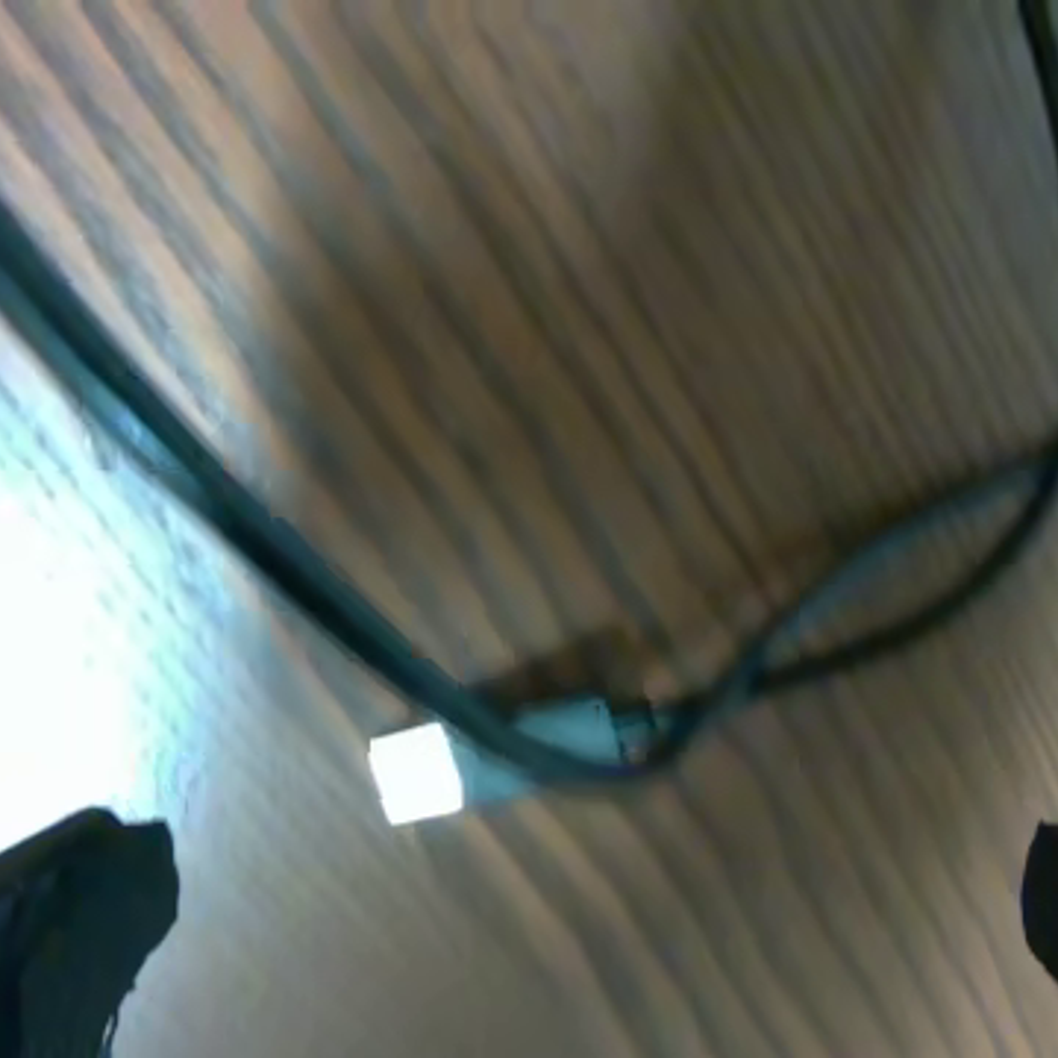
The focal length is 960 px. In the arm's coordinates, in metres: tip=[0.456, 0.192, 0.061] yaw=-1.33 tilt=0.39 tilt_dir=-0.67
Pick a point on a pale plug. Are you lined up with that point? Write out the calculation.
Pale plug: pixel (418, 771)
Going straight down, the gripper lands at: (475, 648)
Gap right in the image ≈ -0.010 m
Gap up in the image ≈ -0.021 m
Image right, in the arm's axes = (cos(yaw), sin(yaw)) = (cos(-1.33), sin(-1.33)) = (0.238, -0.971)
Image up, in the arm's axes = (-sin(yaw), cos(yaw)) = (0.971, 0.238)
Move = gap right × image right + gap up × image up = -0.010 × (0.238, -0.971) + (-0.021) × (0.971, 0.238) = (-0.023, 0.005) m
Goal = tip + move = (0.456, 0.192) + (-0.023, 0.005) = (0.433, 0.197) m
Length of the move = √((-0.023)² + 0.005²) = 0.024 m
Lined up (within 0.02 m)? 0.024 ≥ 0.02, so no
